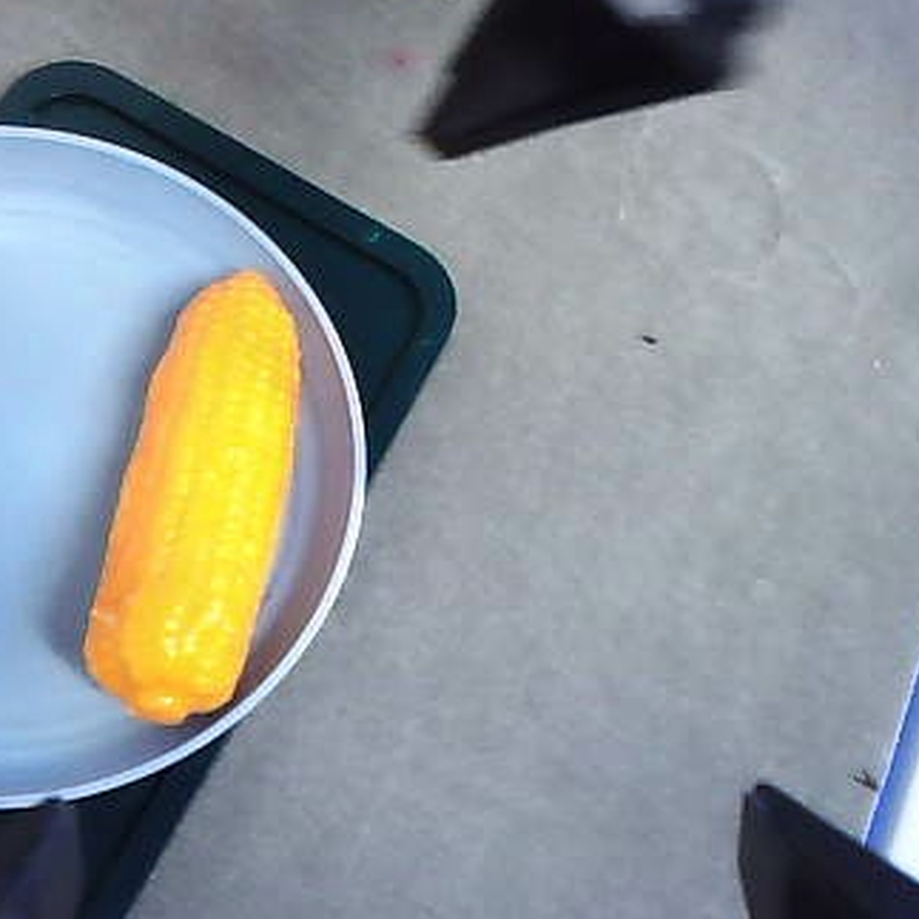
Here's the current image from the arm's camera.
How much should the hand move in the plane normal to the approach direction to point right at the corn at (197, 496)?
Left: 6.1 centimetres, down: 5.0 centimetres.

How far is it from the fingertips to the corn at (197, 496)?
About 24.7 centimetres.

